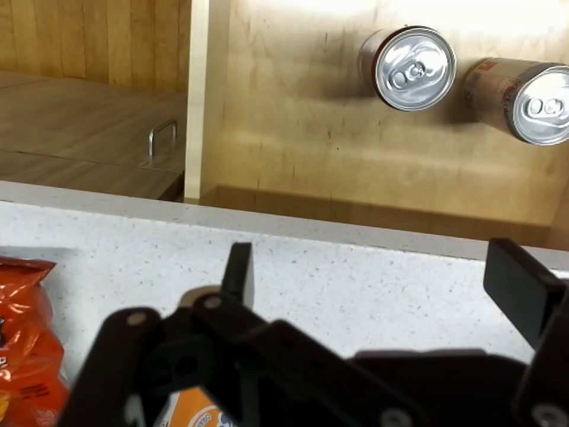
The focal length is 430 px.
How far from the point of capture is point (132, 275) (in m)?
0.302

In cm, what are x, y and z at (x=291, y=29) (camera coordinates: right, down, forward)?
(0.6, -16.4, 38.6)

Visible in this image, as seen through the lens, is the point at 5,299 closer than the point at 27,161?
Yes

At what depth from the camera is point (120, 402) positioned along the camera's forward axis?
0.270ft

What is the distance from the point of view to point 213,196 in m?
0.416

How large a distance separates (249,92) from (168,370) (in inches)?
13.18

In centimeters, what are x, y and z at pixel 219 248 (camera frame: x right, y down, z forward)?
(-4.3, 2.3, 29.1)

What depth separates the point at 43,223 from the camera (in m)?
0.288

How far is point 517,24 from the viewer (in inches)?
14.64

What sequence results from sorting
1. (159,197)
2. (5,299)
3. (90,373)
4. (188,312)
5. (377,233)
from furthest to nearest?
1. (159,197)
2. (377,233)
3. (5,299)
4. (188,312)
5. (90,373)

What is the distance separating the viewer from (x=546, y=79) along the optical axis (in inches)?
11.33

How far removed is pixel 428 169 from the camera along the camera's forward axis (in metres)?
0.425

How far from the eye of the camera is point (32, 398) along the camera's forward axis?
284mm

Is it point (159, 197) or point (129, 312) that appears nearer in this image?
point (129, 312)

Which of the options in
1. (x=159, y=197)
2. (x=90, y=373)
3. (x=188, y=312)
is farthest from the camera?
(x=159, y=197)

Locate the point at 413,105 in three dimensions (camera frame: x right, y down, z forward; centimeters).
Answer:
(8.9, -7.4, 29.8)

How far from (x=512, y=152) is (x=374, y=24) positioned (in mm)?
179

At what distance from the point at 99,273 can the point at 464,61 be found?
349 millimetres

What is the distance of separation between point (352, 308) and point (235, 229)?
0.101m

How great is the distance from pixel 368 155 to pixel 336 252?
0.539ft

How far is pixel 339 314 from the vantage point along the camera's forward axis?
12.22 inches

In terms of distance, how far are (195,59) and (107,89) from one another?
720 millimetres

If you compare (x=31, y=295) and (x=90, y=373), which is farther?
(x=31, y=295)
